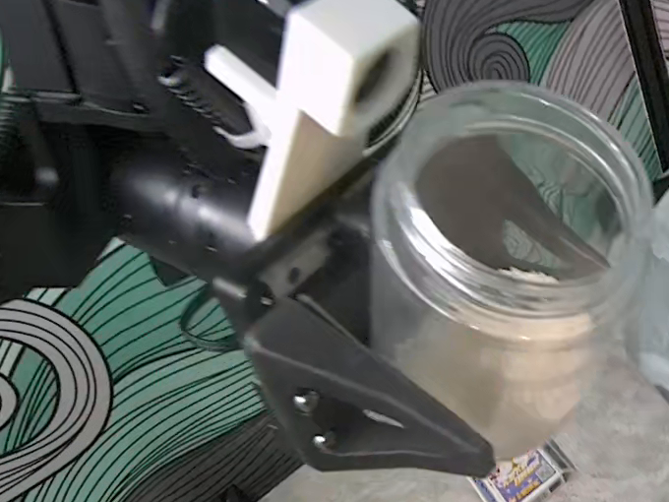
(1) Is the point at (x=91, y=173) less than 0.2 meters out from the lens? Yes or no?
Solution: No
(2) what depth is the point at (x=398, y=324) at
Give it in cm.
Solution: 20.9 centimeters
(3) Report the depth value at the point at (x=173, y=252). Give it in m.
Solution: 0.309 meters
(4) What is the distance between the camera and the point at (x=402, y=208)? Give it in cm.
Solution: 19.8 centimeters
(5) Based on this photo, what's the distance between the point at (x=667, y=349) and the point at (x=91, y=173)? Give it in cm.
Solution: 24.9 centimeters
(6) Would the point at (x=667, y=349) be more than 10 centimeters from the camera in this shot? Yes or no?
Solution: Yes
